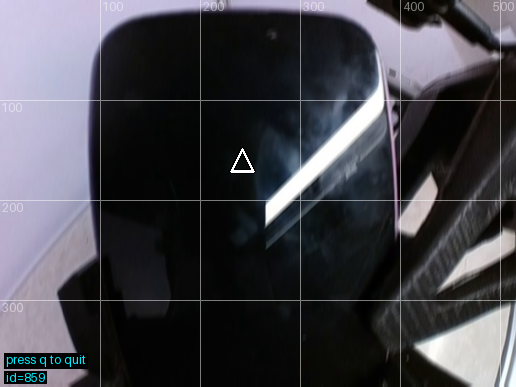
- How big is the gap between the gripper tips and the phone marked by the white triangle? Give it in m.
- about 0.066 m
